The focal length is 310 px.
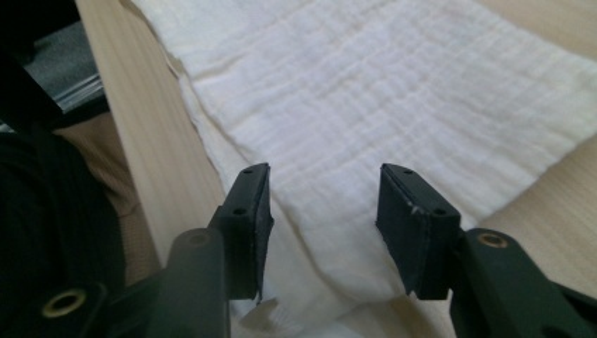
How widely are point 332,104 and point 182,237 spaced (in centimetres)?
9.7

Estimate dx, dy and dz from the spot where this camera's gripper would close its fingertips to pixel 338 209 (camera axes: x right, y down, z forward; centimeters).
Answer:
(0.7, 0.9, 0.8)

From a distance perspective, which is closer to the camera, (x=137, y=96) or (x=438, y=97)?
(x=438, y=97)

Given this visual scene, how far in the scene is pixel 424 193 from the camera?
0.08 meters

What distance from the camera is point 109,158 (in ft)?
0.85

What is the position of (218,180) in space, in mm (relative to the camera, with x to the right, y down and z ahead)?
(-35, 6, 136)

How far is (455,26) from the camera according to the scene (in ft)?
0.50

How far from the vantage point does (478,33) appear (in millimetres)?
149

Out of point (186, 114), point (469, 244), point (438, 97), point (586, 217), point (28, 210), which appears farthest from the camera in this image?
point (28, 210)

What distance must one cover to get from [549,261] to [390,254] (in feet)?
0.17

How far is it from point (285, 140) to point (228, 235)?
74mm

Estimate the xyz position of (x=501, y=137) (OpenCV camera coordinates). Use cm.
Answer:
(8.3, -1.3, 12.3)

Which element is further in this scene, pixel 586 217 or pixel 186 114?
pixel 186 114

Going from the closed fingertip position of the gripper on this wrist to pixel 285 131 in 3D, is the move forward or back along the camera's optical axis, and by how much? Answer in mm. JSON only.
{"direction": "forward", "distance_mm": 29}

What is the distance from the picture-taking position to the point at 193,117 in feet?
0.51

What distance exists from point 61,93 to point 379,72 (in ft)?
4.83

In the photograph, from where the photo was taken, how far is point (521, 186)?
0.370 ft

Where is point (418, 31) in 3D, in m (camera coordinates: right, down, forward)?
(0.062, -0.070, 0.156)

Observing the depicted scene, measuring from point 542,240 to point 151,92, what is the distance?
0.19 metres

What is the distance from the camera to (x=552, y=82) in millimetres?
130

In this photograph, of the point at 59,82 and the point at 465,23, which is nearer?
the point at 465,23

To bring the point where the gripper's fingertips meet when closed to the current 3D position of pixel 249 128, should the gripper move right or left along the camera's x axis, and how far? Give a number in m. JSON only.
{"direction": "left", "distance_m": 0.032}

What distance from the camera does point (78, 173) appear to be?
0.24 m

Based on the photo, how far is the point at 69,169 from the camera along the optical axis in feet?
0.80

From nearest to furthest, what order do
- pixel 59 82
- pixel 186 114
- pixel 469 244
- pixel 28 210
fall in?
pixel 469 244 → pixel 186 114 → pixel 28 210 → pixel 59 82

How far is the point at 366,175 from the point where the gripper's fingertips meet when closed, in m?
0.02

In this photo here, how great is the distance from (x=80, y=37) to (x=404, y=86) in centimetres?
168.0
